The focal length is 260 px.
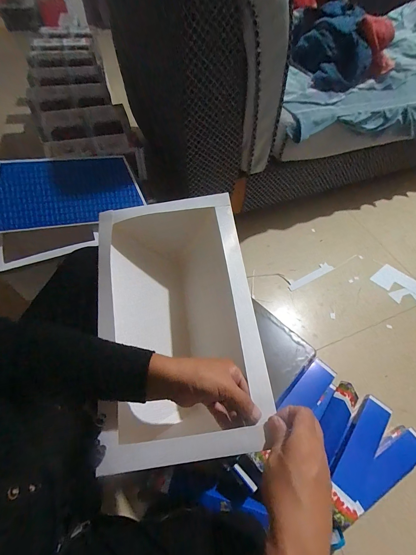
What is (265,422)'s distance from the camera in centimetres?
33.3

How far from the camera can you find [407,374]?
867 millimetres

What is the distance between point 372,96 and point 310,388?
1049 mm

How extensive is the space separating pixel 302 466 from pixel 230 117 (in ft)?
2.738

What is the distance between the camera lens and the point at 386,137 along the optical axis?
1083 mm

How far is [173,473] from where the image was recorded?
63.7 centimetres

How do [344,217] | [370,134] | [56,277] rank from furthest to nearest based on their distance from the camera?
1. [344,217]
2. [370,134]
3. [56,277]

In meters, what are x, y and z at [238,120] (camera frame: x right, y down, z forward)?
(0.089, -0.465, 0.783)

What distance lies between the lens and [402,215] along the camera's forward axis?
1.291 metres

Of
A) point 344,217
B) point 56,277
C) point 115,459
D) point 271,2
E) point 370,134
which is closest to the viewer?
point 115,459

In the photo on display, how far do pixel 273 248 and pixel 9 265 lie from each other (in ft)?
2.960

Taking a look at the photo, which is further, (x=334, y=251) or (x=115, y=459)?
(x=334, y=251)

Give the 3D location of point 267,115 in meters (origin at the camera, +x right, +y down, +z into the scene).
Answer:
(0.179, -0.489, 0.796)

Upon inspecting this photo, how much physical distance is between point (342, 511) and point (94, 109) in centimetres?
142.6

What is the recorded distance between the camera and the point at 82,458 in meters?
0.386

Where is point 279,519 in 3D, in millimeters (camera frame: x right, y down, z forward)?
(64, 218, 237)

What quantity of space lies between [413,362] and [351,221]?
25.85 inches

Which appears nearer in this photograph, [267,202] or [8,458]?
[8,458]

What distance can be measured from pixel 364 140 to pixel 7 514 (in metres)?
1.428

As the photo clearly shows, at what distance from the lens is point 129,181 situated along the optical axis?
2.388 feet

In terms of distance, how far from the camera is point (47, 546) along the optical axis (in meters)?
0.336

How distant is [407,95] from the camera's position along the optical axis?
3.340 ft

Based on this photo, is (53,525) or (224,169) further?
(224,169)
